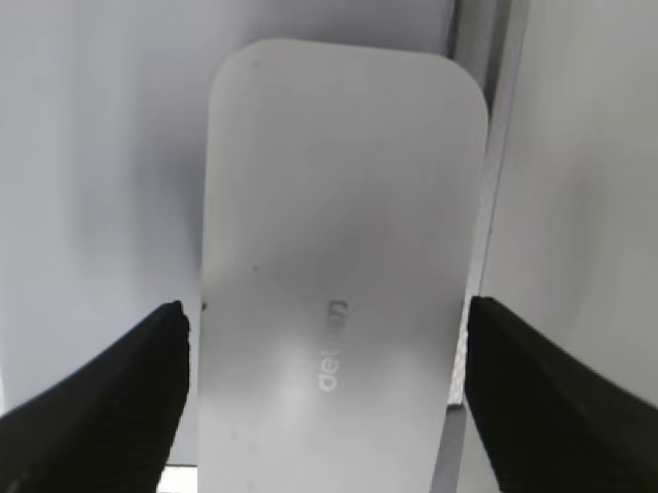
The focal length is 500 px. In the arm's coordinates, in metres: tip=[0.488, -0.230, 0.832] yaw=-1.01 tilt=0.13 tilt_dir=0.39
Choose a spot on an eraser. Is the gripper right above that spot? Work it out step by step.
Eraser: pixel (340, 257)
Where the gripper would land: (325, 321)
Offset right in the image ≈ 0.004 m
Offset up in the image ≈ 0.016 m
Image right, in the arm's axes = (cos(yaw), sin(yaw)) = (cos(-1.01), sin(-1.01)) = (0.532, -0.847)
Image up, in the arm's axes = (-sin(yaw), cos(yaw)) = (0.847, 0.532)
Move = offset right × image right + offset up × image up = 0.004 × (0.532, -0.847) + 0.016 × (0.847, 0.532) = (0.016, 0.005) m
Goal = tip + move = (0.488, -0.230) + (0.016, 0.005) = (0.504, -0.225) m
Length of the move = √(0.016² + 0.005²) = 0.017 m
Lined up (within 0.02 m)? 0.017 < 0.02, so yes
